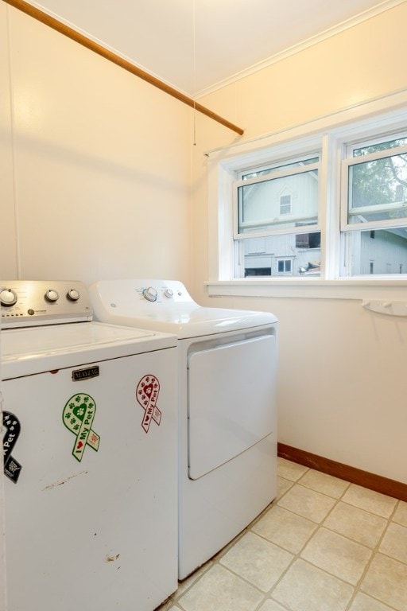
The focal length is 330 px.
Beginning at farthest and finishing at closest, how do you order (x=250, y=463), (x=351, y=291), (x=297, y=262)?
(x=297, y=262) > (x=351, y=291) > (x=250, y=463)

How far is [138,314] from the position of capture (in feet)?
5.28

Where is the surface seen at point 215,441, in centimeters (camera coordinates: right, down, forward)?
(5, 54, 131)

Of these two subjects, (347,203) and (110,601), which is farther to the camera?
(347,203)

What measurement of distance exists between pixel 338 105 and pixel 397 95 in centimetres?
29

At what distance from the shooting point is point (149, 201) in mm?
2201

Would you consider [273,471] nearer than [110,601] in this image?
No

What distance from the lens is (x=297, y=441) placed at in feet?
6.82

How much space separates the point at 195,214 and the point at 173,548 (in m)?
2.06

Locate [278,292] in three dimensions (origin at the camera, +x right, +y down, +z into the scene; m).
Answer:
(0.48, -0.08, 2.11)

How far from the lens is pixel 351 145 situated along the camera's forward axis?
1.92 metres

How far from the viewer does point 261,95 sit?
6.91 feet

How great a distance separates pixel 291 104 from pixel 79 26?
49.0 inches

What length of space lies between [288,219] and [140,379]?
5.23 ft

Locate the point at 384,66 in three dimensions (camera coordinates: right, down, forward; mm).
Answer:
(904, -1194, 1646)

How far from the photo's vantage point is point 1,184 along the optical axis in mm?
1544

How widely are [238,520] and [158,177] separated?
205 centimetres

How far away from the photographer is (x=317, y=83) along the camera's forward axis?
1.86 metres

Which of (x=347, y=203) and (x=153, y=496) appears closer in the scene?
(x=153, y=496)

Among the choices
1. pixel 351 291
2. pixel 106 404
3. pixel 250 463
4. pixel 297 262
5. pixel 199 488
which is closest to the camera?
pixel 106 404

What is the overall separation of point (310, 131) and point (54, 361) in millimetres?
1836

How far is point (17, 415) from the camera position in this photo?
0.78 metres

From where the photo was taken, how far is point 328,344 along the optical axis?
1.92 metres
